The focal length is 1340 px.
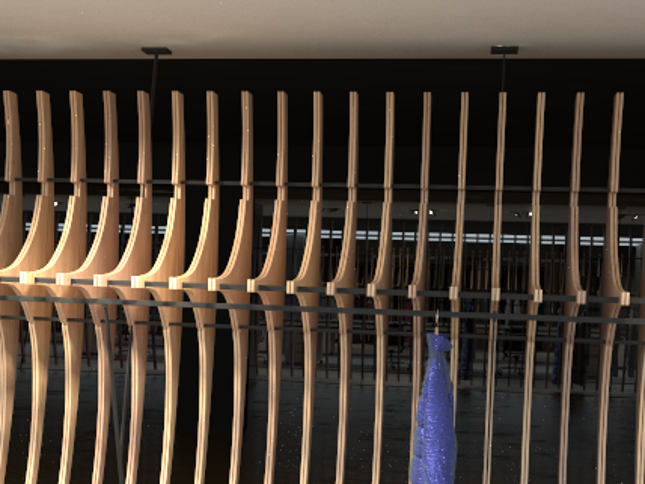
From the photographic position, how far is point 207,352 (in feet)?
22.7

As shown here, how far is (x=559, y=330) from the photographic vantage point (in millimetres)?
13426

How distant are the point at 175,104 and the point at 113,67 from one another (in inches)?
75.1

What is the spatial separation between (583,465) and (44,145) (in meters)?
6.90

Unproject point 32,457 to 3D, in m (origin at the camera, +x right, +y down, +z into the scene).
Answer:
(-1.54, 1.14, 6.96)

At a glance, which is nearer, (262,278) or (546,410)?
(262,278)

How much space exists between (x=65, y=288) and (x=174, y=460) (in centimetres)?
471

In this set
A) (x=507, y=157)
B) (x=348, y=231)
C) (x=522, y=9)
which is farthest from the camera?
(x=507, y=157)

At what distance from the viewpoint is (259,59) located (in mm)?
8284

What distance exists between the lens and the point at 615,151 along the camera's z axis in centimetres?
669

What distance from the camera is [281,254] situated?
272 inches

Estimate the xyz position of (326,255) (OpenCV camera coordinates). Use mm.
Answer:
(32, 142, 13726)

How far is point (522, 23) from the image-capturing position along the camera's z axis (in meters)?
6.37

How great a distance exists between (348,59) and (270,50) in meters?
1.10

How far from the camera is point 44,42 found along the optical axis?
7106mm

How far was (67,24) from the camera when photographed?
259 inches

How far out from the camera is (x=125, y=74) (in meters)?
9.01

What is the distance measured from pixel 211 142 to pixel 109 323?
1136 millimetres

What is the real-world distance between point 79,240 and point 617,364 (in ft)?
25.1

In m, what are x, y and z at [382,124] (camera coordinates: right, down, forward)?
(0.49, -0.99, 11.49)

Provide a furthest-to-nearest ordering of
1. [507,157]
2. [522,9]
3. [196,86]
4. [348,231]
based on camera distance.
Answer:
[507,157], [196,86], [348,231], [522,9]

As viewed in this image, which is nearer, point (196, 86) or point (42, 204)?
point (42, 204)

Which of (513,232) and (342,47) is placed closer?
(342,47)
